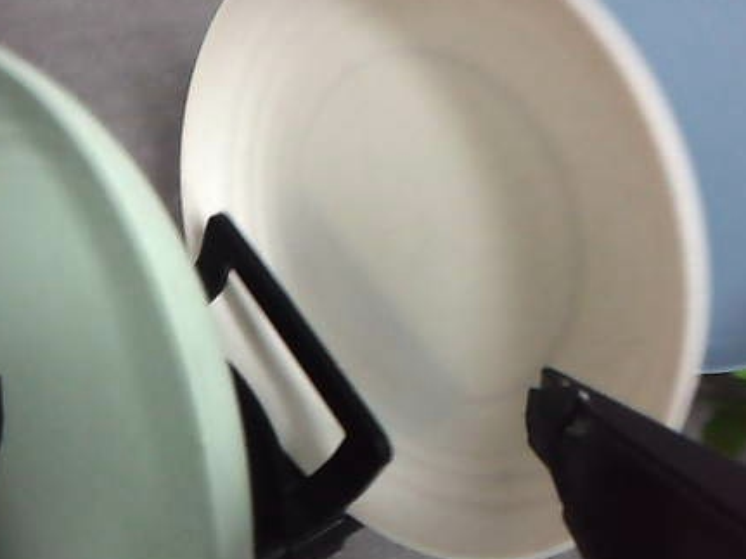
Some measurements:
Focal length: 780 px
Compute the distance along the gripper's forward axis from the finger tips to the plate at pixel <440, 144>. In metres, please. roughly 0.138 m
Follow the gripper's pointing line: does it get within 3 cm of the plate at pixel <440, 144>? no
